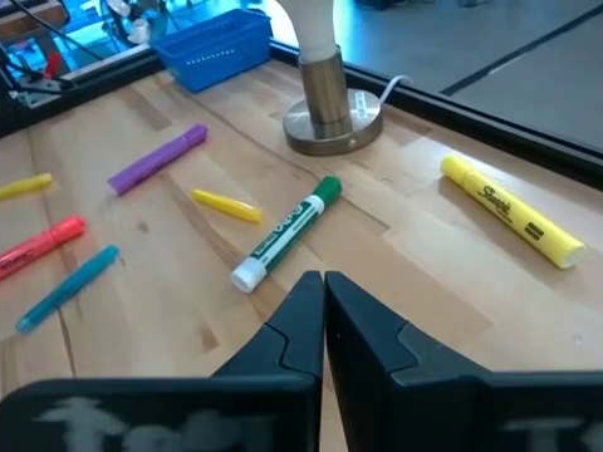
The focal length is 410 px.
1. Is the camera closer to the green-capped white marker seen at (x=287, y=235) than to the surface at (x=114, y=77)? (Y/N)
Y
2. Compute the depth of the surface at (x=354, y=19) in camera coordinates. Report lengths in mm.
Maybe 3237 mm.
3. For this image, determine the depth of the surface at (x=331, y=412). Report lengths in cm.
It's 21.5 cm away.
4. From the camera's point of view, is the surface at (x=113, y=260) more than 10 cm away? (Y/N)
Y
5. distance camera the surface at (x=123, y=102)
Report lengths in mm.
Depth: 584 mm.
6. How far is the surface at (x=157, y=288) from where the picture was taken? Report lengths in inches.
11.8 in or so.
